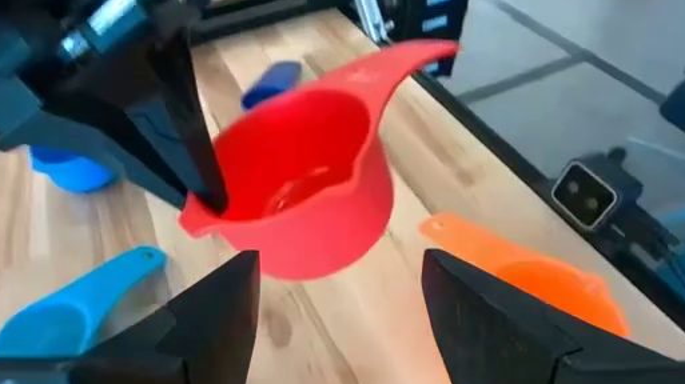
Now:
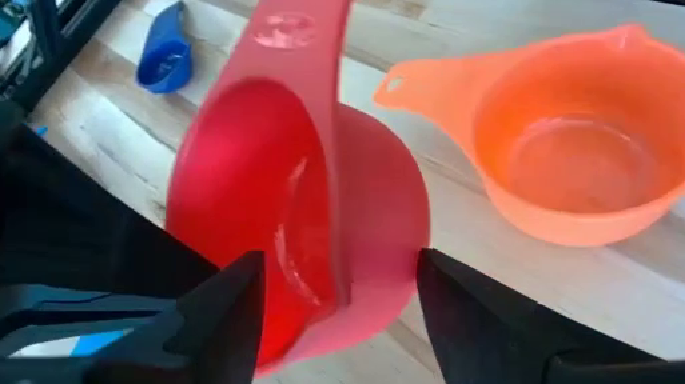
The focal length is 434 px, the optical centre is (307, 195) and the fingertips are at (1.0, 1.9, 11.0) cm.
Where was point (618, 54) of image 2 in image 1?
[584, 292]
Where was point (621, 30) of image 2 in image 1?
[593, 277]
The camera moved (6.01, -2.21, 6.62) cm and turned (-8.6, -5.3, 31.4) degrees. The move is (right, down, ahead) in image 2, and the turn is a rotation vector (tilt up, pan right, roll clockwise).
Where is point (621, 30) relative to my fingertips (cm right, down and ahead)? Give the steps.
In image 1: (593, 277)
Lens distortion: small, but the shift is too small to rely on once the turn is undone
Depth by eye: about 17.5 cm
Right of the camera: about 12.9 cm
Down from the camera: about -6.8 cm
From the fingertips = (right, down, depth) - fingertips = (12.9, -6.8, 17.5) - (1.0, 1.9, 11.0) = (11.9, -8.7, 6.5) cm
If I closed now, would that point be between the fingertips? no
